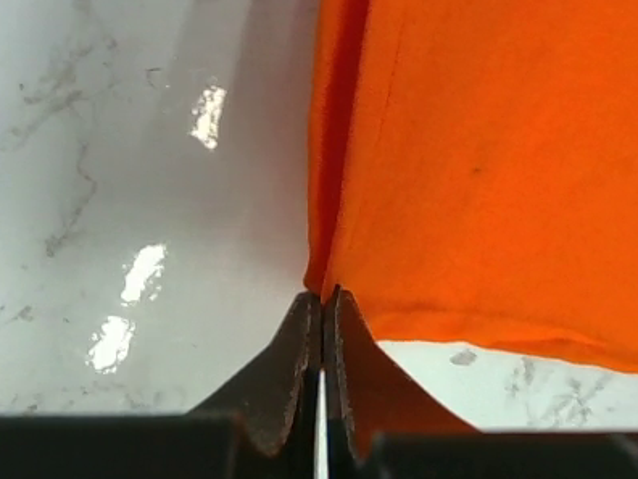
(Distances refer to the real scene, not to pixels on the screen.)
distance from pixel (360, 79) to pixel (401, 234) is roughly 5.1cm
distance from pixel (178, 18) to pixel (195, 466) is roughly 12.9cm
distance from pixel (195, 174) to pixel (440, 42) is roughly 7.6cm
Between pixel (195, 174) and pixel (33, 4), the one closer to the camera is pixel (33, 4).
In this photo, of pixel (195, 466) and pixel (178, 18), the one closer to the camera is pixel (195, 466).
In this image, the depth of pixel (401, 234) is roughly 19.2cm.
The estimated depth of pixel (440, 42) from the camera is 17.3cm.
